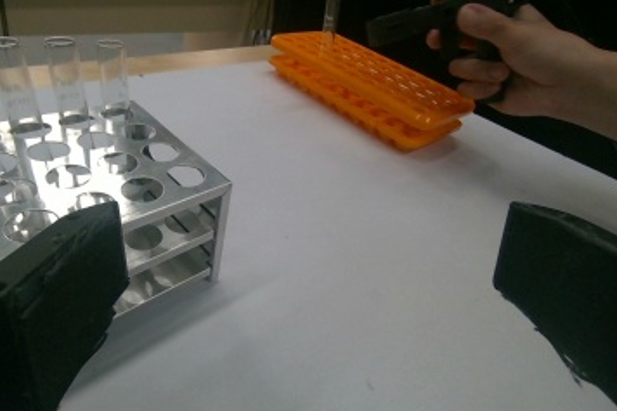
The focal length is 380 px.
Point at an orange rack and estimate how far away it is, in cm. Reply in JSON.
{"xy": [390, 99], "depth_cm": 39.8}
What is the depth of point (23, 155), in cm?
17.4
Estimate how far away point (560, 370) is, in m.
0.23
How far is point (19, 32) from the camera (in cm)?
129.2
